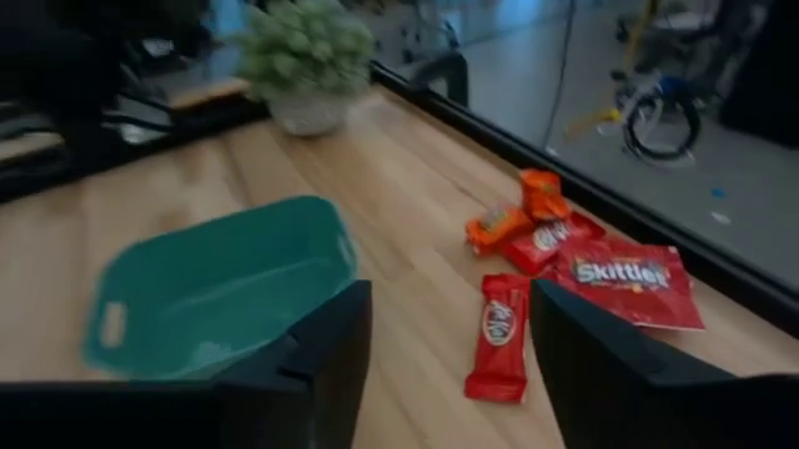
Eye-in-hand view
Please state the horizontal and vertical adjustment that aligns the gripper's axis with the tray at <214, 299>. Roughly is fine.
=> Left: 16 cm / down: 10 cm
